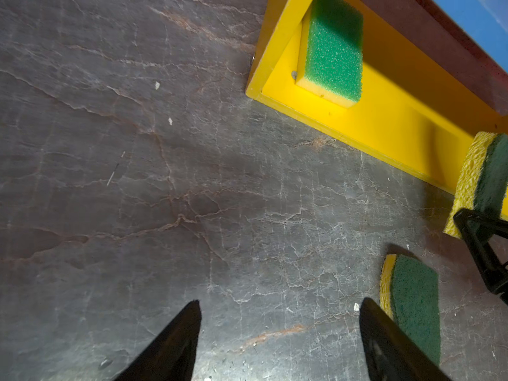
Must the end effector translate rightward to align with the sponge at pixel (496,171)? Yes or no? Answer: Yes.
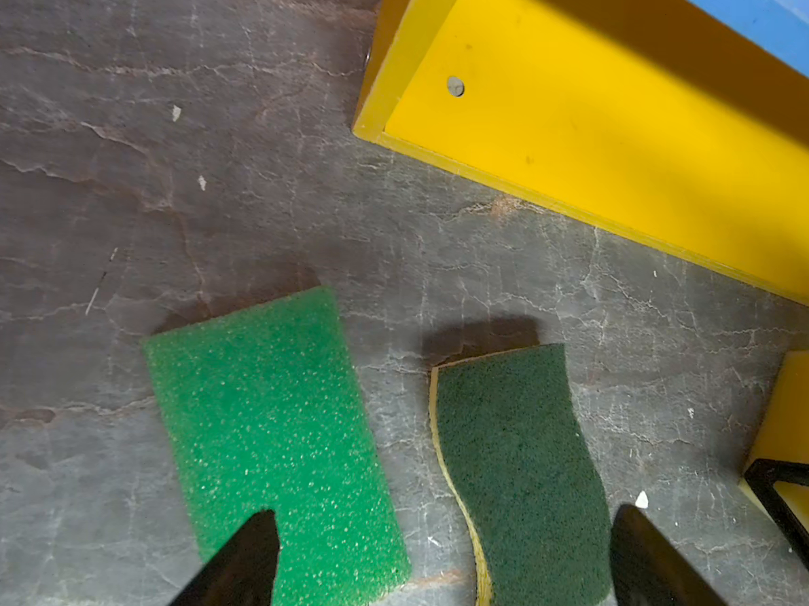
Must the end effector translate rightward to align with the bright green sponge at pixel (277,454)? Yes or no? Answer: No.
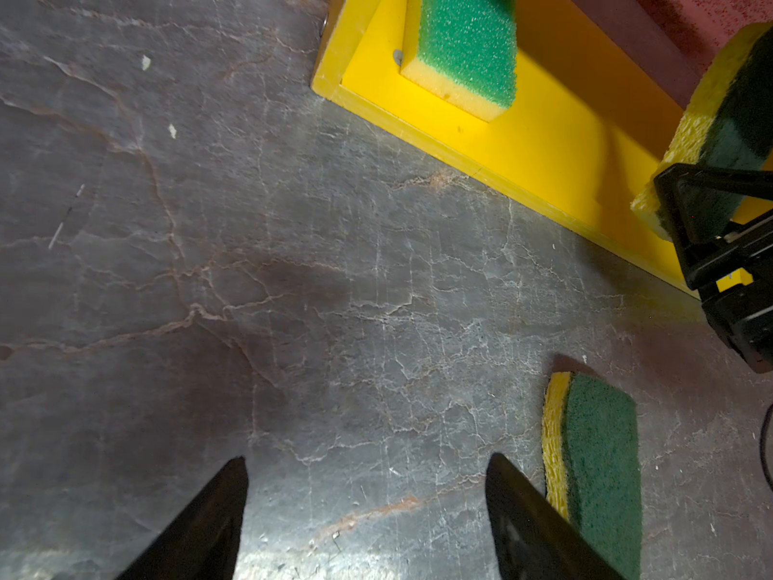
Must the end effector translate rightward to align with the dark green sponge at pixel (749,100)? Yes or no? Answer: Yes.
